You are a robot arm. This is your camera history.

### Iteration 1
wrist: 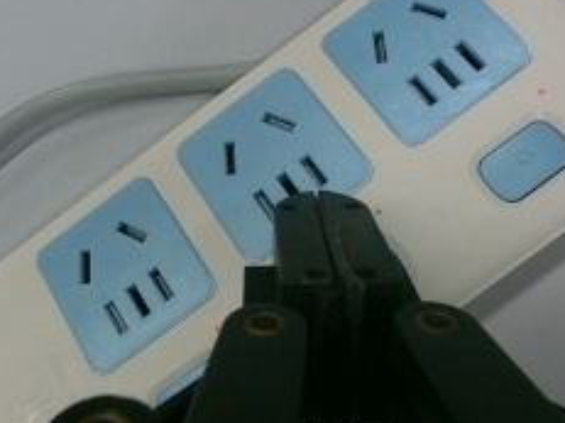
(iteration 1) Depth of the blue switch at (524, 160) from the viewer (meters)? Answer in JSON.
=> {"result_m": 0.108}
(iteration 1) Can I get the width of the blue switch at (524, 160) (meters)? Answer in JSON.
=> {"result_m": 0.011}

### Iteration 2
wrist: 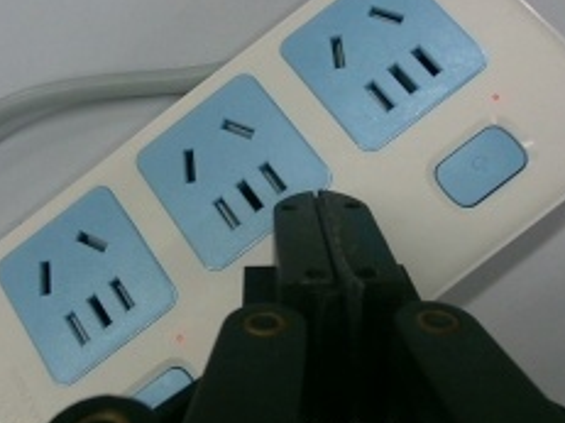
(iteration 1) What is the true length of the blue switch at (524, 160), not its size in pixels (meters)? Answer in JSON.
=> {"result_m": 0.018}
